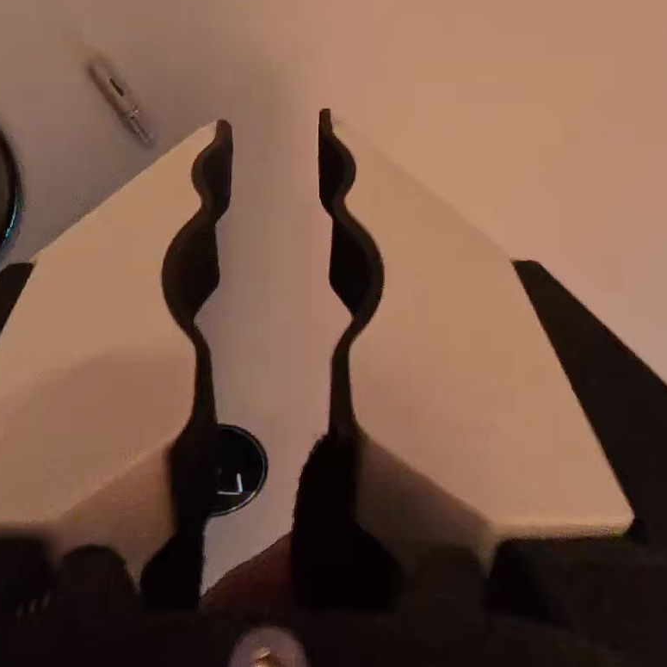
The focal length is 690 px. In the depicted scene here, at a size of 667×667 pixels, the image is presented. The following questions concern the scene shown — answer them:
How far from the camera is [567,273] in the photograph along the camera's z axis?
223mm

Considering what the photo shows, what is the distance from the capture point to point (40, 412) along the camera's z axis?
74 millimetres

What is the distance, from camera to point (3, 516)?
0.216ft

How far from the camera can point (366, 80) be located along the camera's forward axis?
0.179 m

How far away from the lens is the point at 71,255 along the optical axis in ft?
0.300

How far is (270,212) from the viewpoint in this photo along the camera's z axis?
0.630 ft

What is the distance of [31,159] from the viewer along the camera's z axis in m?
0.170

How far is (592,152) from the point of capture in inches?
8.03

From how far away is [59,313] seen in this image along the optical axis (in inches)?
3.30
